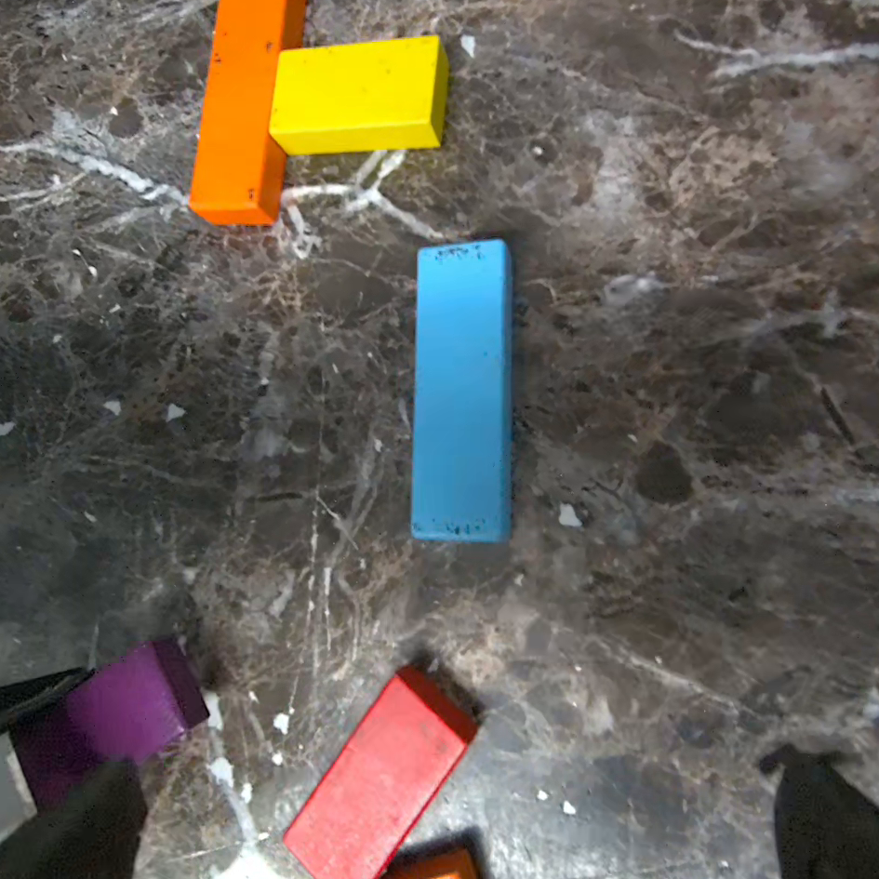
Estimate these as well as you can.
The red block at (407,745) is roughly 2.9 cm across.
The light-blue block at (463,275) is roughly 3.0 cm across.
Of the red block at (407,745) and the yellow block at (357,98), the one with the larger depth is the yellow block.
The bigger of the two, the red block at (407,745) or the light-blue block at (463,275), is the light-blue block.
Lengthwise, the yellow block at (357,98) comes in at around 6.2 cm.
